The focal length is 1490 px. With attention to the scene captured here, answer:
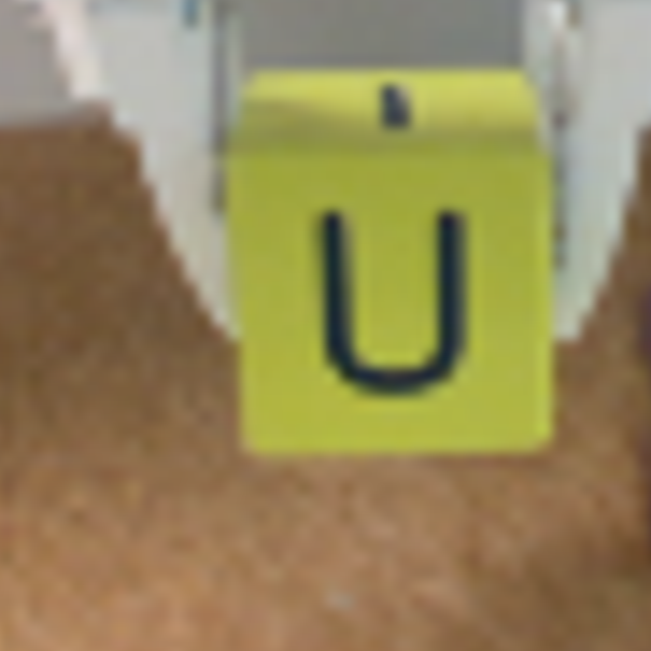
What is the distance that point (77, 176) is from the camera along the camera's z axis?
401mm

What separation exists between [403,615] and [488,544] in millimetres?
21

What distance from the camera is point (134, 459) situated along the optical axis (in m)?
0.260

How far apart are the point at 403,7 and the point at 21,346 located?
0.197m

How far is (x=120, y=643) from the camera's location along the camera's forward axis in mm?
213

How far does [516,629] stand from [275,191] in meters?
0.085

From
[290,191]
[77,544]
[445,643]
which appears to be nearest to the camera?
[290,191]

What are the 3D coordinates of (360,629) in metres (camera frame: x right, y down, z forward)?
(0.005, 0.043, 0.212)

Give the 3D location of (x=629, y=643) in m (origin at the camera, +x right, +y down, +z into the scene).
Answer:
(0.042, 0.044, 0.205)

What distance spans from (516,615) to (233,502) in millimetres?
54

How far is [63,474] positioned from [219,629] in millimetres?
55

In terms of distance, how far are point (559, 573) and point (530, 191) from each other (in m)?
0.086

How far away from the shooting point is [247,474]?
0.253 metres

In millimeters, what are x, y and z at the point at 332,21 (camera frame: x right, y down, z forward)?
(2, -93, 452)

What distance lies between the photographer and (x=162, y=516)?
0.796 ft

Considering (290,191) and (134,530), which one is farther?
(134,530)

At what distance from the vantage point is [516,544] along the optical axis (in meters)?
0.228

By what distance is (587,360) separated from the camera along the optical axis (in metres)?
0.283

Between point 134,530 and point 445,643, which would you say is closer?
point 445,643

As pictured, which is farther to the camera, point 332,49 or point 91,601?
point 332,49

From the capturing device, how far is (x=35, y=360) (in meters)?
0.300

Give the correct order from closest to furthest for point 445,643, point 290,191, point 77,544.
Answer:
point 290,191 < point 445,643 < point 77,544

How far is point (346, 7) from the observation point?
1.478ft
